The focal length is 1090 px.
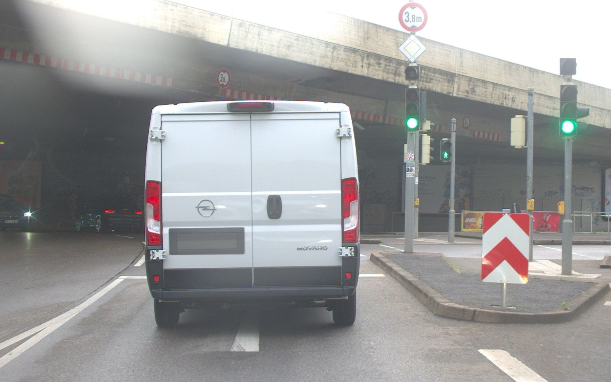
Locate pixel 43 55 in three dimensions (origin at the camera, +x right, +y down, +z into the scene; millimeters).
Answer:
(-6638, -3329, 27842)

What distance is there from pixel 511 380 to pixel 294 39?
23.9 metres

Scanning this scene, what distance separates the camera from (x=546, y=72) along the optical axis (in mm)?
43037

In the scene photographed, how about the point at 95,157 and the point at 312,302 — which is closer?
the point at 312,302

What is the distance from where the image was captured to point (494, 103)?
41.9 meters

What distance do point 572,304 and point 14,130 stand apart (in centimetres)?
4317

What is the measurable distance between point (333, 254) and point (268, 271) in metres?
0.61

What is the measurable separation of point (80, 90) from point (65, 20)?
721cm

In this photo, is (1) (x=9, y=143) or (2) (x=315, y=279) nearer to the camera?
(2) (x=315, y=279)

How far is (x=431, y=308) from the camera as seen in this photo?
494 inches

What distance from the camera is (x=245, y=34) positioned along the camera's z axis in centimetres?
2978

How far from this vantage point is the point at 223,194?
9891 millimetres

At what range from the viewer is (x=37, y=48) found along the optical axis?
2775 centimetres

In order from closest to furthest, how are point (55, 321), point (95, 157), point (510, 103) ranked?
point (55, 321)
point (510, 103)
point (95, 157)

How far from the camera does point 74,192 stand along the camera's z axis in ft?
192

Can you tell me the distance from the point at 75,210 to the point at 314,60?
1172 inches

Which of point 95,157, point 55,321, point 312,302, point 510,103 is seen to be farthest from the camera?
point 95,157

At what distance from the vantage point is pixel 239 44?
97.6 feet

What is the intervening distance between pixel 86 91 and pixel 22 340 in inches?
972

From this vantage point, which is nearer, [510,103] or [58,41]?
[58,41]

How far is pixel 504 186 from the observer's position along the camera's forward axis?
186 ft

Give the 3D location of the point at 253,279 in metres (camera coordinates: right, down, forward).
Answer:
(-0.45, 0.82, 9.85)

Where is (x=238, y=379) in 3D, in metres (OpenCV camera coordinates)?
(-0.48, 1.42, 8.06)
